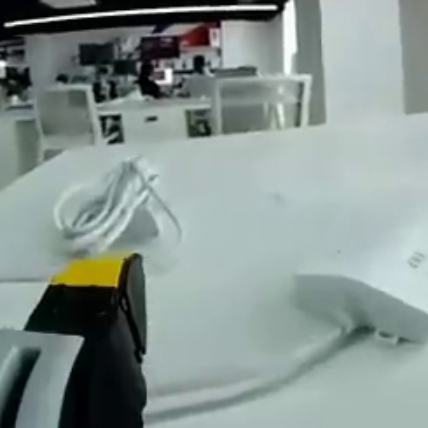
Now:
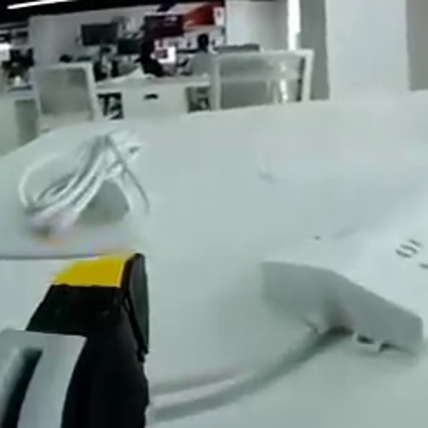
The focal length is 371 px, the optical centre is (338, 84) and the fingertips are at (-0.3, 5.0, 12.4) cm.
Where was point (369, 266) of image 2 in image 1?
[385, 274]
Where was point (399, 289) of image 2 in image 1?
[410, 292]
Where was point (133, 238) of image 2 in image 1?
[163, 258]
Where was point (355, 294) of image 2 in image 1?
[376, 297]
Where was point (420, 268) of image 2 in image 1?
[426, 275]
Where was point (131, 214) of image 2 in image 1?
[162, 237]
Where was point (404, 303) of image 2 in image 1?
[416, 302]
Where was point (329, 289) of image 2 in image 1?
[353, 294]
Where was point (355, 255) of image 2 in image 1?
[371, 265]
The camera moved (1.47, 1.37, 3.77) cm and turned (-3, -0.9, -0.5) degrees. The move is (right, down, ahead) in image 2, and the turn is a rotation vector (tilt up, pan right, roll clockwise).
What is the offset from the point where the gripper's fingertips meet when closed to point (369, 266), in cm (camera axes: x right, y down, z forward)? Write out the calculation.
Match in image 1: (385, 274)
Lens distortion: too large to triangulate
Depth ~ 15.5 cm
Right of the camera ~ 1.4 cm
Down from the camera ~ 8.3 cm
Offset = (right, down, depth) - fingertips = (1.4, 8.3, 15.5) - (-0.3, 5.0, 12.4) = (1.7, 3.3, 3.1) cm
Would closing now pinch that exact spot? no
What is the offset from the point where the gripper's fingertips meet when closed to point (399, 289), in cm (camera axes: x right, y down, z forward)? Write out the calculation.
Match in image 1: (410, 292)
Lens distortion: too large to triangulate
Depth ~ 13.9 cm
Right of the camera ~ 2.6 cm
Down from the camera ~ 8.7 cm
Offset = (right, down, depth) - fingertips = (2.6, 8.7, 13.9) - (-0.3, 5.0, 12.4) = (2.9, 3.7, 1.5) cm
Would closing now pinch that exact spot? no
